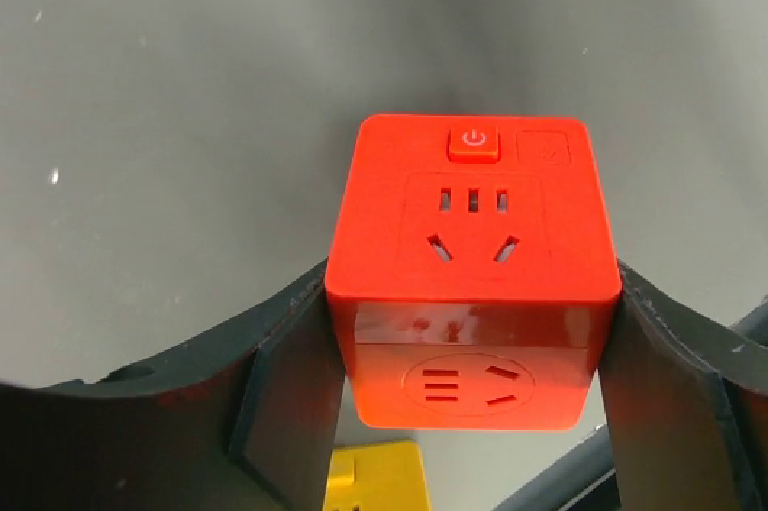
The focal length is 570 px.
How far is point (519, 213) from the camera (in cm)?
12.1
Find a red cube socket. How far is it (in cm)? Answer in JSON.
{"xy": [470, 223], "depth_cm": 11.9}
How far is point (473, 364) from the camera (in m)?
0.12
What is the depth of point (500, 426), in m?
0.14
